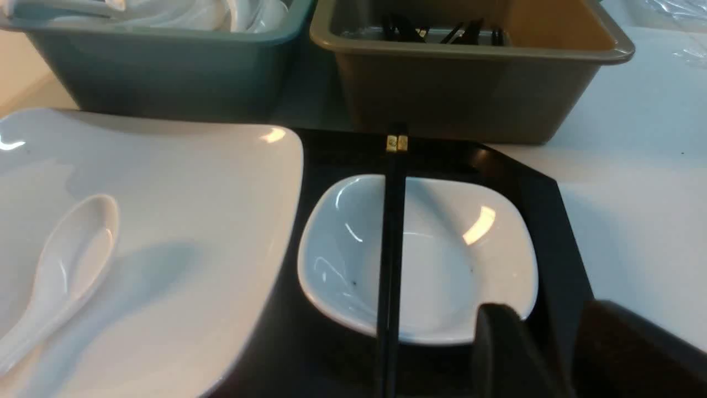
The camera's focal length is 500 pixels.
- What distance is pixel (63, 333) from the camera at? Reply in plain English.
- It's 25.5cm away.
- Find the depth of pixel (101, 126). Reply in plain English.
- 39.0cm.
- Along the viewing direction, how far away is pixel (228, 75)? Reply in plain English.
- Around 37.8cm.
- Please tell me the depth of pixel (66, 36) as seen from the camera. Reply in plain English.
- Around 35.8cm.
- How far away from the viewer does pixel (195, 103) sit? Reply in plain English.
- I'd say 40.5cm.
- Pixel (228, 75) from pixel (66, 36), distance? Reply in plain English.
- They're about 11.4cm apart.
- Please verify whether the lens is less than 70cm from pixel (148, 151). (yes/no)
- yes
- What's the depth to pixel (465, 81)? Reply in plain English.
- I'd estimate 36.5cm.
